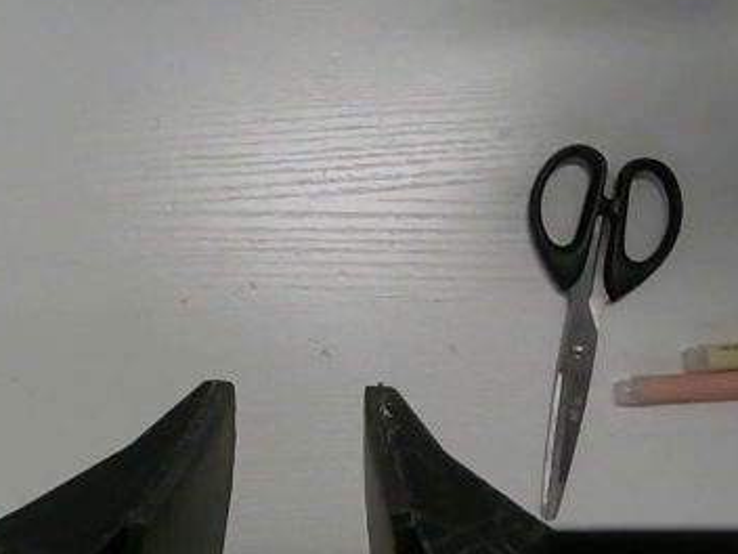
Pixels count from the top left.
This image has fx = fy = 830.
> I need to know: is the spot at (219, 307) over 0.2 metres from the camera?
yes
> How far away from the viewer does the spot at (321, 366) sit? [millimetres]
Looks like 348 millimetres.
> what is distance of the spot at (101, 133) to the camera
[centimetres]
Close to 36 centimetres.
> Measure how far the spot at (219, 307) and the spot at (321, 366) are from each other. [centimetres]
It's about 5 centimetres.
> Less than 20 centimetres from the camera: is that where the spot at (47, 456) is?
no
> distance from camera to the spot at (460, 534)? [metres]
Depth: 0.08 metres.
